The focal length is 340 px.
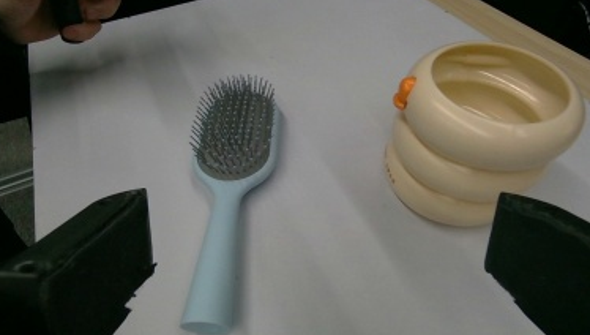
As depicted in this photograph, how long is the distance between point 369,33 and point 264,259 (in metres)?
0.31

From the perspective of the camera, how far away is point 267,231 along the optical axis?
260mm

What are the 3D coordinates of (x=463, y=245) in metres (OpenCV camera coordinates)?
(0.121, 0.056, 0.249)

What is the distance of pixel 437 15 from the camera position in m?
0.45

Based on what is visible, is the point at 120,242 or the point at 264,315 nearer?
the point at 120,242

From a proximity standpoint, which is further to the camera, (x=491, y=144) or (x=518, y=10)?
(x=518, y=10)

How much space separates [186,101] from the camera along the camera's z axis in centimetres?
35.4

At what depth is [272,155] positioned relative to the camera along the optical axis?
28.6 centimetres

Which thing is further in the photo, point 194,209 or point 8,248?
point 8,248

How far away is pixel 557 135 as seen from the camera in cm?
19.0

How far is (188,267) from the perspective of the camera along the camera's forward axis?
0.24 m

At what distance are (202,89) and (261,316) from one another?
0.24 meters

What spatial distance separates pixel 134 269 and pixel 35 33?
37.7 centimetres

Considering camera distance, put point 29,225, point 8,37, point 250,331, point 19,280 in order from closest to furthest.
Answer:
point 19,280, point 250,331, point 8,37, point 29,225

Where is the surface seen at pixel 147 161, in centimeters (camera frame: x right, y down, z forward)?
(-13.3, -0.5, 30.5)

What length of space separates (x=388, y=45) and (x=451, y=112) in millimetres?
242

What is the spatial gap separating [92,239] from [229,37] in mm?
406

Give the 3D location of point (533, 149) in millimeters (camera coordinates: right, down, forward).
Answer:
(130, -10, 191)

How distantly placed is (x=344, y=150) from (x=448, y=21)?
0.26 metres

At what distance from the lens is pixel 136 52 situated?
0.41 metres

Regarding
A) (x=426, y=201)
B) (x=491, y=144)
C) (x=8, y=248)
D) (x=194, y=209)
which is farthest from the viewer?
(x=8, y=248)

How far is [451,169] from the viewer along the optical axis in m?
0.22

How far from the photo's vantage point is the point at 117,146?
0.32m
